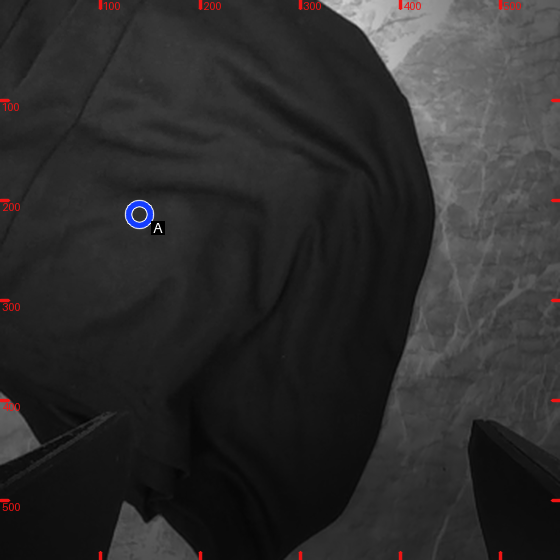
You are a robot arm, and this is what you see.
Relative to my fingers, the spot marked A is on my left.
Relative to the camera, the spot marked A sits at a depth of 28.2 centimetres.
